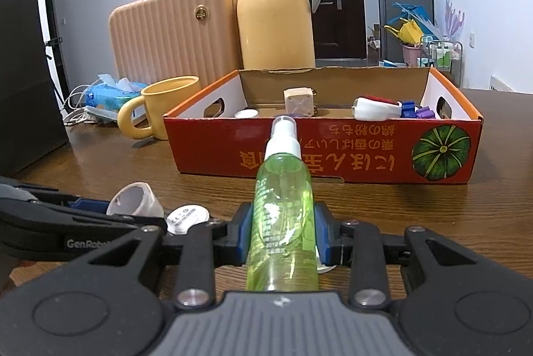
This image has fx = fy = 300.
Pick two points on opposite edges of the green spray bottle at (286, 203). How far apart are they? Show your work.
Real size ≈ 2.7 cm
Edge pixels: (253, 203), (313, 203)
Size in pixels = 313 - 253 = 60 px
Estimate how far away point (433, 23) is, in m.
2.493
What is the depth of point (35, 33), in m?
0.379
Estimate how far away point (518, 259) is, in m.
0.163
